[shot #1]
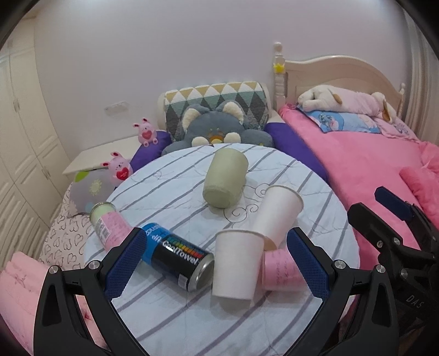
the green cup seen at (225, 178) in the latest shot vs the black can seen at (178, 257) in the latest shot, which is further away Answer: The farther one is the green cup.
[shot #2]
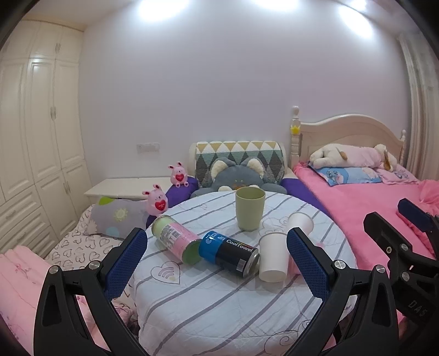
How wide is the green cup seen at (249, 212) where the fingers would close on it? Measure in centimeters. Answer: Around 7.1 cm, I'd say.
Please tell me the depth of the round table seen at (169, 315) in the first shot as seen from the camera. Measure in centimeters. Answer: Somewhere near 17.5 cm.
